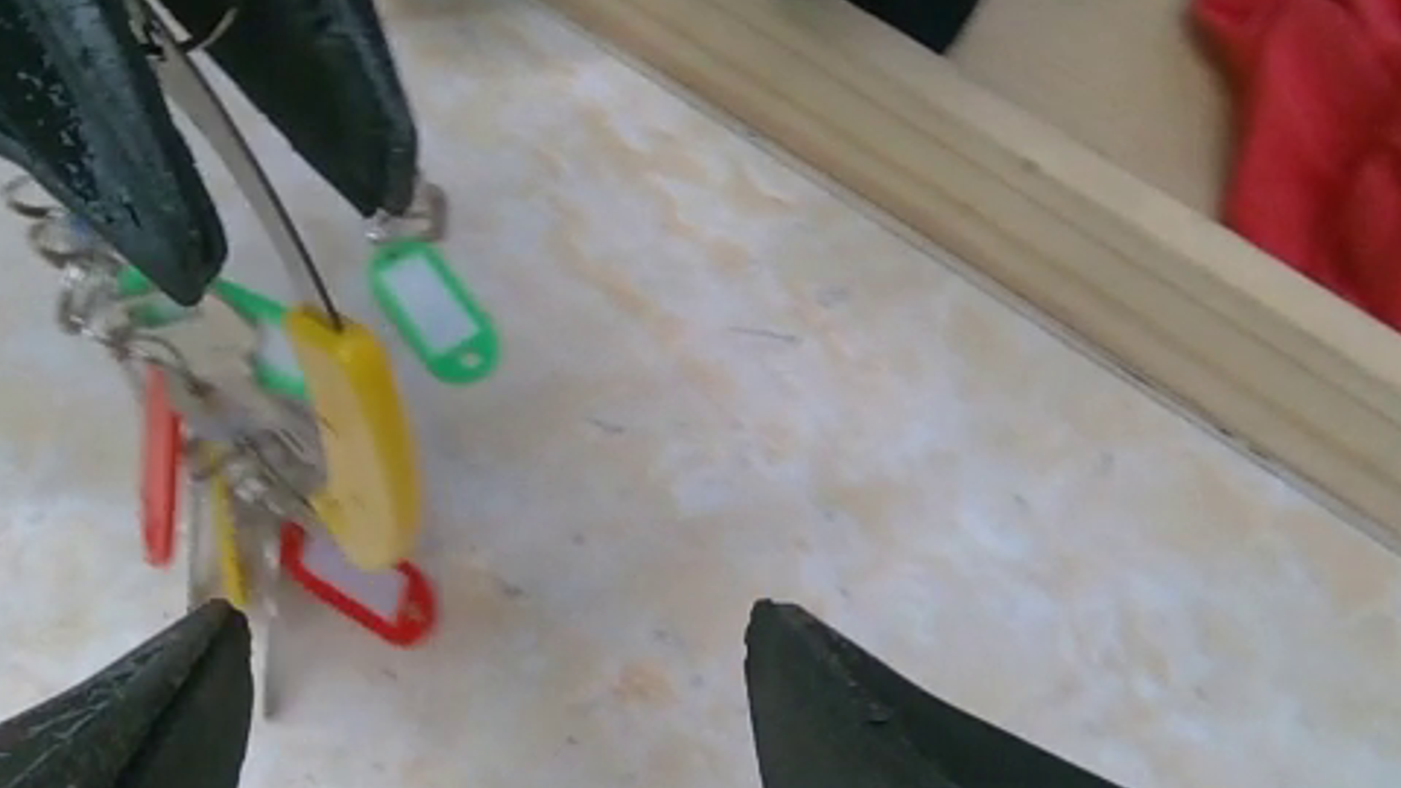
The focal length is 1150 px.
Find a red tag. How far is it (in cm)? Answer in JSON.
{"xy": [392, 602], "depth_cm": 29.0}
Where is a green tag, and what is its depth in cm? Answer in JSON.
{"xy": [415, 287], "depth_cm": 32.6}
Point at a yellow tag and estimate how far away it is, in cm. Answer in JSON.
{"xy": [366, 506], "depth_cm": 15.2}
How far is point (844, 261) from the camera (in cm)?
34.2
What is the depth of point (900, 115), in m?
0.311
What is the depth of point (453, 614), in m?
0.294
